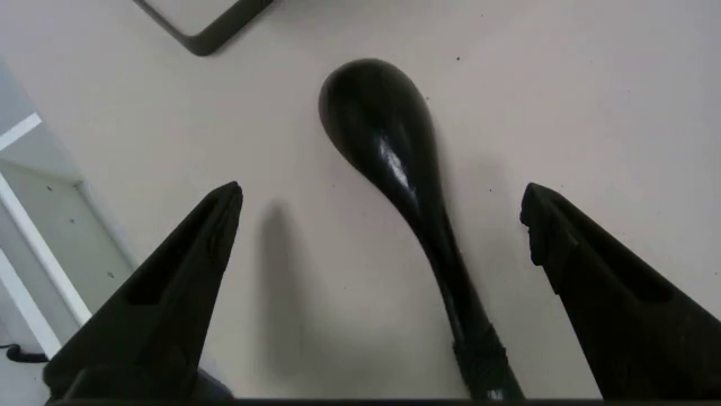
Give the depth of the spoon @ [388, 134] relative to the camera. roughly 12.8 cm
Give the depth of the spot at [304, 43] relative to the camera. roughly 16.6 cm
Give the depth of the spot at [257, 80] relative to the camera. roughly 16.3 cm
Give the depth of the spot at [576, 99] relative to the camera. roughly 15.9 cm
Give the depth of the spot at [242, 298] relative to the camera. roughly 14.3 cm
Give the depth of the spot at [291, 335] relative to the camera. roughly 14.0 cm
